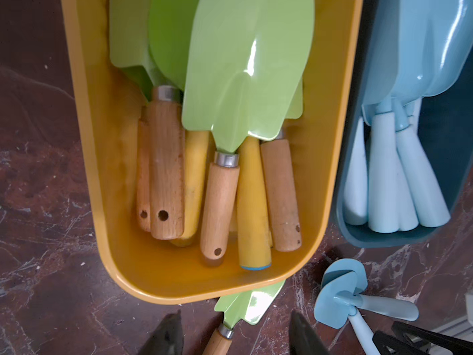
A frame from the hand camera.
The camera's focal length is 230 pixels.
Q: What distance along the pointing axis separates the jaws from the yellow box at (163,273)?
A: 2.5 in
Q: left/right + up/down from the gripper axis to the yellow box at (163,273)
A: left by 2.1 in / down by 1.4 in
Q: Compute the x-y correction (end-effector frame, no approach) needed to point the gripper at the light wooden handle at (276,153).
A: right by 1.3 in / up by 1.6 in
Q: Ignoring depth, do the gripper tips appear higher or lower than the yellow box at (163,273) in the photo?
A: lower
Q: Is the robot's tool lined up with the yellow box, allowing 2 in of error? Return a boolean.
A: false
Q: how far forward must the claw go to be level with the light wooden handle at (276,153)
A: 4.0 in
